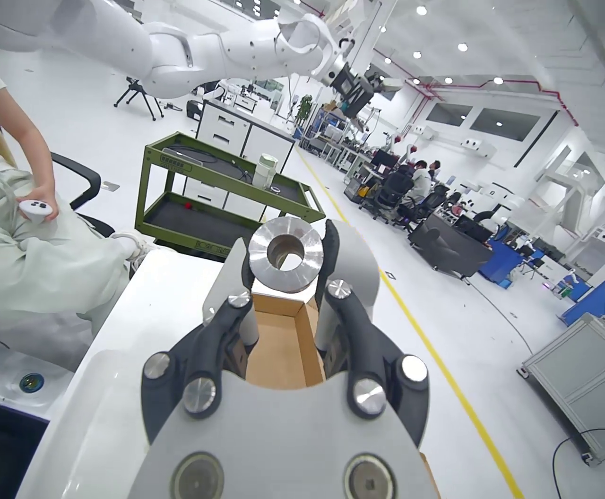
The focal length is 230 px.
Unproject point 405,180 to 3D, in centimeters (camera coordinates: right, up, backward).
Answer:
(198.7, 108.6, -402.1)

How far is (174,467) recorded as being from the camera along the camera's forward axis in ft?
0.150

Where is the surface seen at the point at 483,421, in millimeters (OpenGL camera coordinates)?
(1270, -1214, -1389)

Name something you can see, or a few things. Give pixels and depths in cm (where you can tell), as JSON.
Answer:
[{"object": "cardboard box", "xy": [283, 339], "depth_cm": 58.7}, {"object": "ring", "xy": [285, 257]}, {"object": "green cart", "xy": [215, 227], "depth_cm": 120.2}]

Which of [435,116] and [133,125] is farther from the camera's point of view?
[435,116]

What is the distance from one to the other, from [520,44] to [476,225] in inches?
138.25

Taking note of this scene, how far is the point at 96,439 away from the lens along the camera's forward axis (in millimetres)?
312

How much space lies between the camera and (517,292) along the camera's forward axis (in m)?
4.687

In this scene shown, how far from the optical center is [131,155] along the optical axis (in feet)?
7.521

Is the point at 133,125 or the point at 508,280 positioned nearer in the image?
the point at 133,125

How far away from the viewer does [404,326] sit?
188.1 cm

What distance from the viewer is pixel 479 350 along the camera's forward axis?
6.832 feet

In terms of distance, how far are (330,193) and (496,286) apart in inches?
150.41

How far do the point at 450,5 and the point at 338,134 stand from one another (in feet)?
10.523

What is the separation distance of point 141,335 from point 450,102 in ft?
30.121

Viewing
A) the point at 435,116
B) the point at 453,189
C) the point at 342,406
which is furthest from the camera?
the point at 435,116

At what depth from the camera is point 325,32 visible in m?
0.459

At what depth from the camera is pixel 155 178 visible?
2144 millimetres
